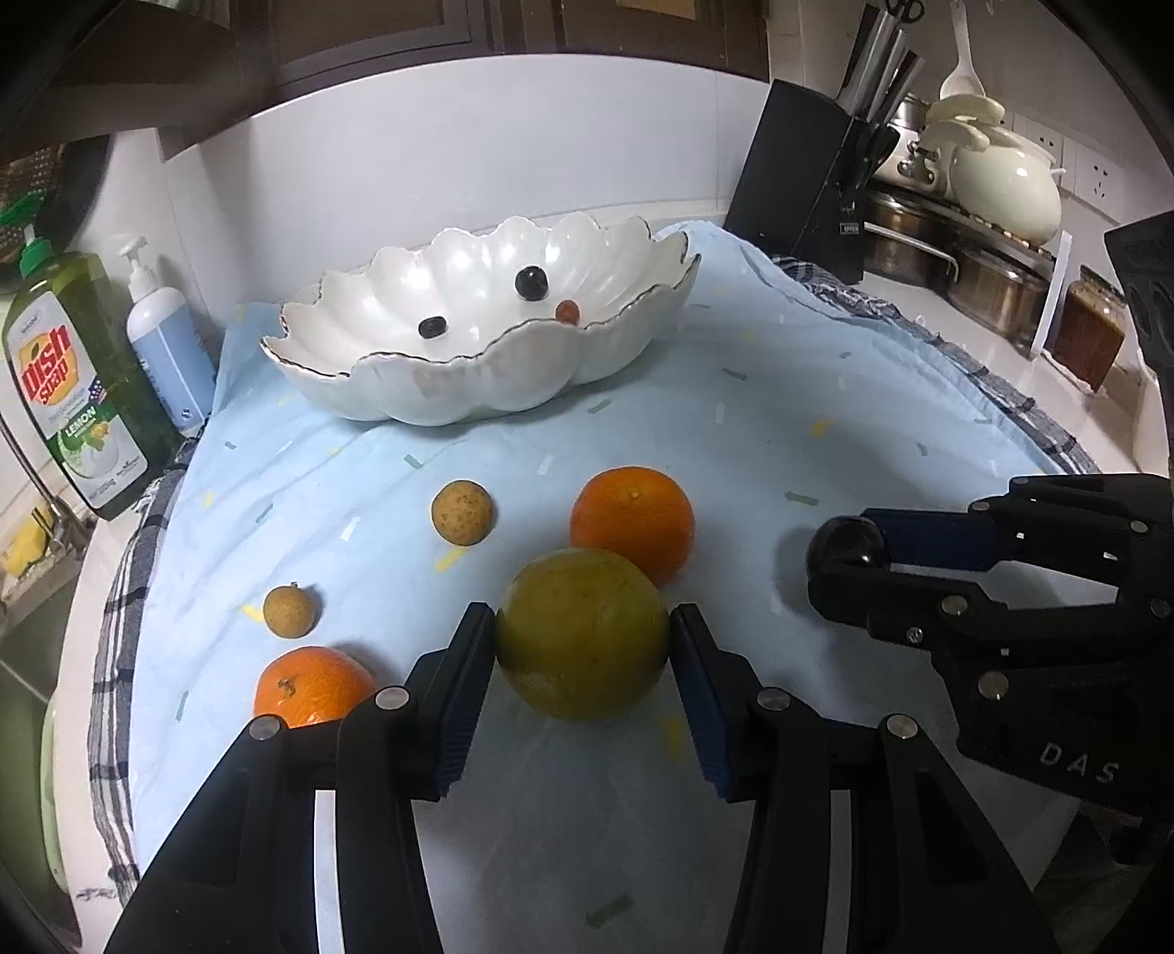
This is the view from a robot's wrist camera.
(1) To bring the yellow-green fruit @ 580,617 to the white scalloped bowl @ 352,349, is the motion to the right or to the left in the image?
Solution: left
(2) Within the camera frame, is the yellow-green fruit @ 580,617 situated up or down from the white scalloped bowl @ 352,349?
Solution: down
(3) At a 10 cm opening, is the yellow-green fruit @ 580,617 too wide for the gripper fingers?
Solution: no
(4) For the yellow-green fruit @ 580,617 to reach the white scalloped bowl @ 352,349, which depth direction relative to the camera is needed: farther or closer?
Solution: farther
